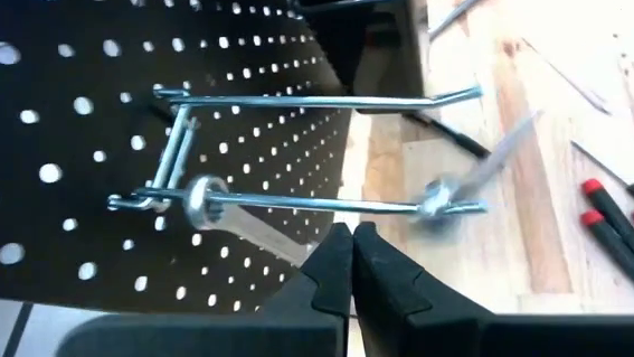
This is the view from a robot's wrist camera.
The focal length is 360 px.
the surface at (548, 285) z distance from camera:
0.30 metres
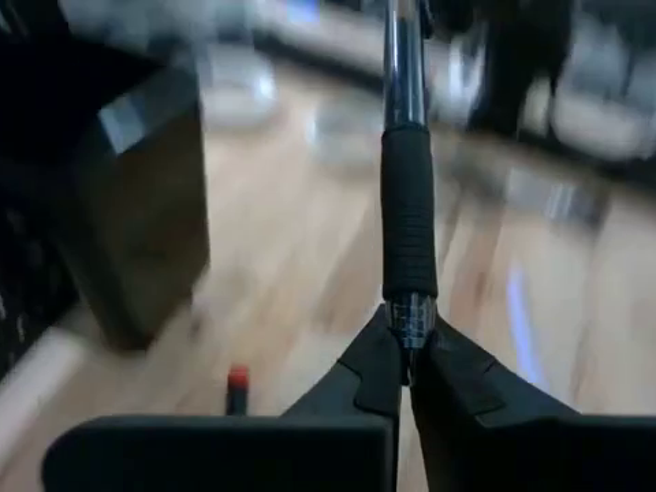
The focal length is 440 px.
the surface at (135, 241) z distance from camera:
0.23 metres
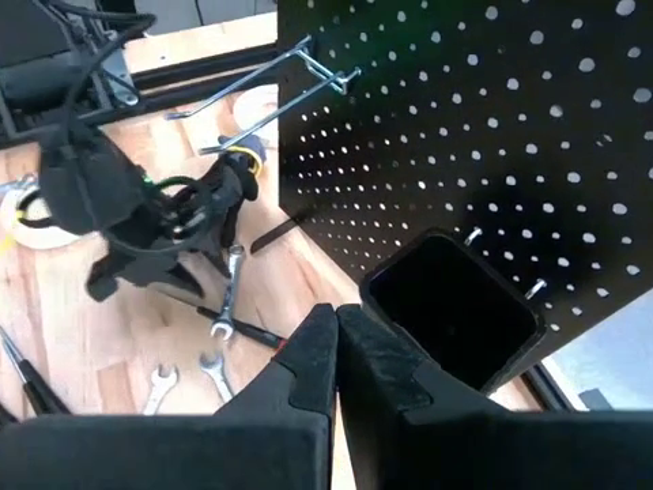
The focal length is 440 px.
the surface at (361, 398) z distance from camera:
0.08 metres
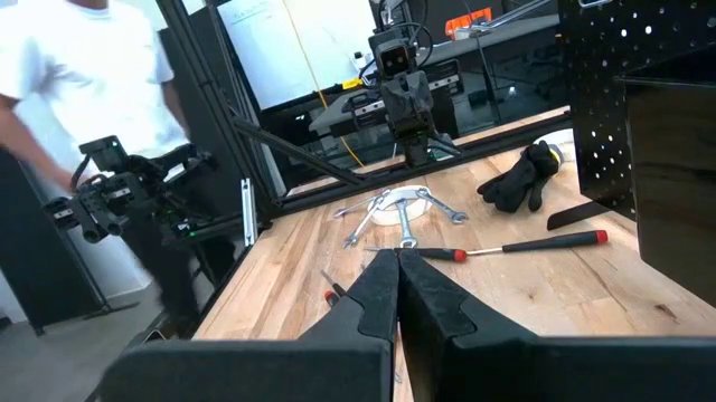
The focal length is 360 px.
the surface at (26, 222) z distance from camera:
2.30 metres
